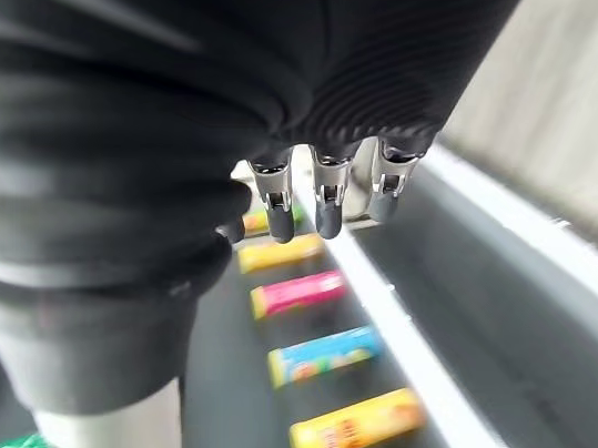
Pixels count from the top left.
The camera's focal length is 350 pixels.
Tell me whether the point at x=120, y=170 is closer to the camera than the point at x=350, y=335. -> Yes.
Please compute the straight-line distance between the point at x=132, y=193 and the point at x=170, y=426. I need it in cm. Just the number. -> 5.2
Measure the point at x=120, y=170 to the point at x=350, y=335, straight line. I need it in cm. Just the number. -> 51.6
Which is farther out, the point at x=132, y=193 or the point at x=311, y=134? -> point at x=311, y=134
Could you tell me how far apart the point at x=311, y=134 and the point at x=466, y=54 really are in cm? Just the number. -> 3.5
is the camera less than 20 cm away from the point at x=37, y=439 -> No.
